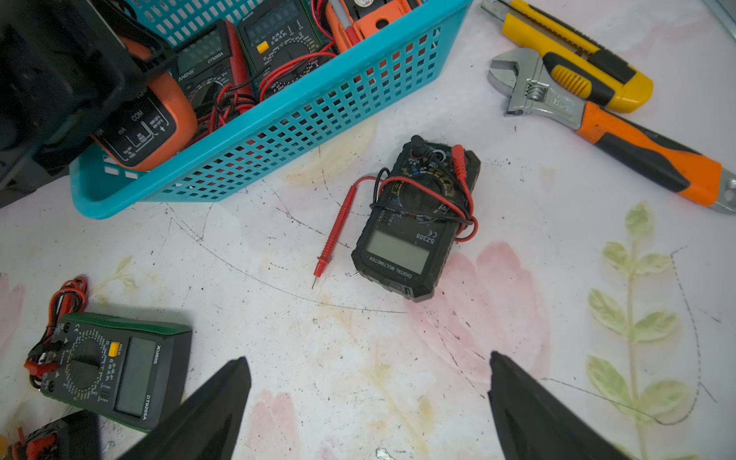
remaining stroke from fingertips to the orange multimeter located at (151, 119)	14.8 cm
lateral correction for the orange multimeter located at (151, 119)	16.6 cm left
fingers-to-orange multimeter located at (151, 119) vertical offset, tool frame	6.8 cm up
